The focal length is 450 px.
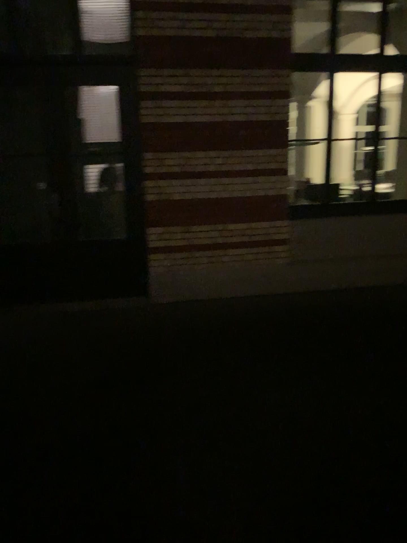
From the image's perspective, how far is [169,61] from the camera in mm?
4391

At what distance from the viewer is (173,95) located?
4.48m

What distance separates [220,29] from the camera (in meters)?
4.40

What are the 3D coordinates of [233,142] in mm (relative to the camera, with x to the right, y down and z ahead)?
(317, -1280, 4660)

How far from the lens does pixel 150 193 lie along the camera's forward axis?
468cm

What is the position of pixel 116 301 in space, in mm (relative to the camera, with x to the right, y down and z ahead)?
(-940, 389, 4906)

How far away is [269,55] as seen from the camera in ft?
14.8

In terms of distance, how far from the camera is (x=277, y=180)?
4816mm

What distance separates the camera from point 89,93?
4.53 meters

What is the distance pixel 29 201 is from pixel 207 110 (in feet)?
6.79

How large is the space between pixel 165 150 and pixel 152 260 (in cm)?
116

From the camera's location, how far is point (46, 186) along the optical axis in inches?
184

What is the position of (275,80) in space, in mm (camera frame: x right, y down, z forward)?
(743, -1882, 4574)

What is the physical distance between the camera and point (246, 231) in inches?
193
